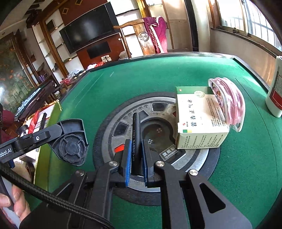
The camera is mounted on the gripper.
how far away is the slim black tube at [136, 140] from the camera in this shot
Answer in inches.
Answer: 5 in
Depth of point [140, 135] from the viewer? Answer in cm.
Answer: 13 cm
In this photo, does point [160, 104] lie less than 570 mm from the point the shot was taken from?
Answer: yes
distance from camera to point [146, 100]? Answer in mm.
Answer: 252 mm
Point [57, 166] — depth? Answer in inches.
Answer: 7 in
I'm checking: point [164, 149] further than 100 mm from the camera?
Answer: yes
